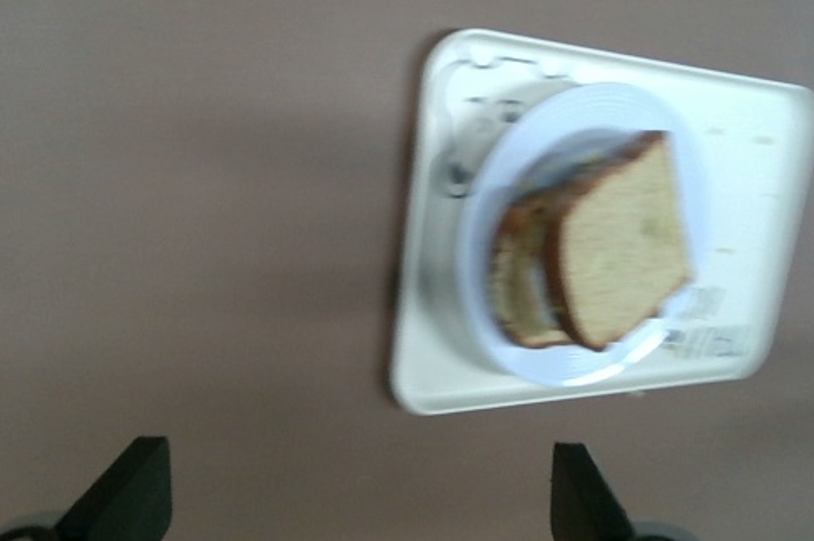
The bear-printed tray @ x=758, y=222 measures 27.3 centimeters across.
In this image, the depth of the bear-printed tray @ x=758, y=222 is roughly 57.9 centimeters.
